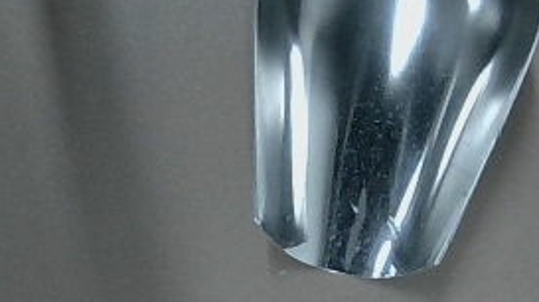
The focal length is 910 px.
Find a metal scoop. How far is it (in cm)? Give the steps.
Position in the image: (391, 79)
Edges: (256, 20), (534, 57)
Size in pixels = sqrt((534 - 256)^2 + (57 - 20)^2) = 280 px
Actual size: about 9.6 cm
Depth = focal length * actual size / size in pixels = 910 * 9.6 / 280 = 31.2 cm
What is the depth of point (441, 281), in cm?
34.4
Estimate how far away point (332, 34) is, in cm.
31.5
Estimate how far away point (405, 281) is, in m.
0.34
